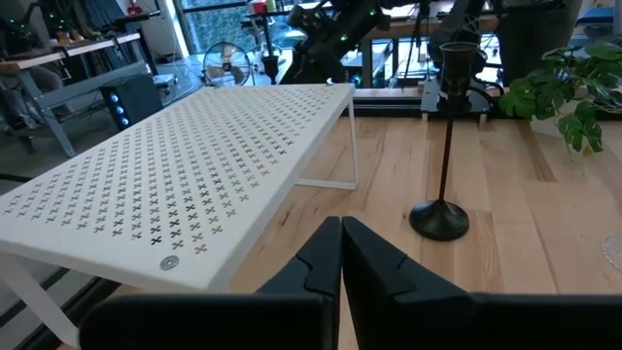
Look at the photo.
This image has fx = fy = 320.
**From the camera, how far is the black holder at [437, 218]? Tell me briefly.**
The black holder at [437, 218] sits 15.1 inches from the camera.

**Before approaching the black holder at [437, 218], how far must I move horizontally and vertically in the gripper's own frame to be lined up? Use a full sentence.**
It's 5.6 inches right and 4.8 inches down in the gripper's frame.

